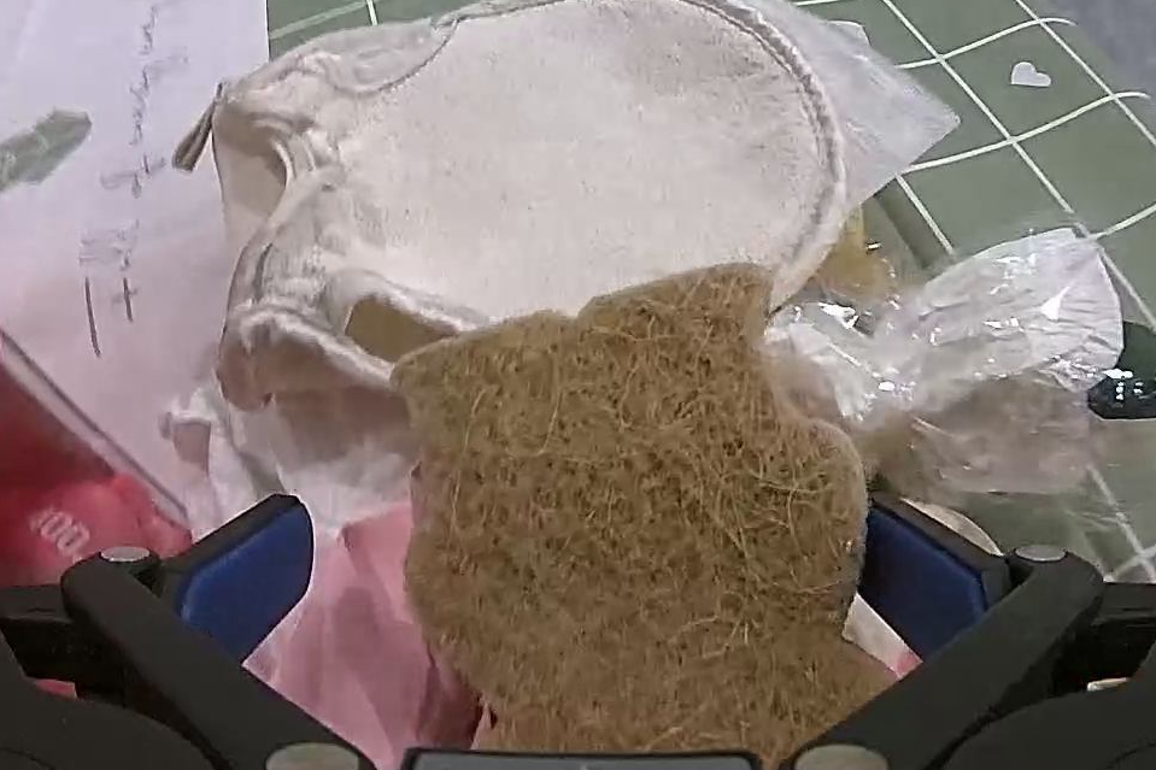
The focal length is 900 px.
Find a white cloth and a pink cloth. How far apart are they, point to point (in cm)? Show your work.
White cloth: at (573, 141), depth ~ 21.8 cm
Pink cloth: at (351, 658), depth ~ 15.1 cm
Gap across the image ~ 11.1 cm
Depth gap = 21.8 - 15.1 = 6.7 cm
Distance = sqrt(gap across the image**2 + depth gap**2) = sqrt(11.1**2 + 6.7**2) = 13.0 cm
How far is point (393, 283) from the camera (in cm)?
18.7
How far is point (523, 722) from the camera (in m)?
0.125
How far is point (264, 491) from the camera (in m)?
0.189
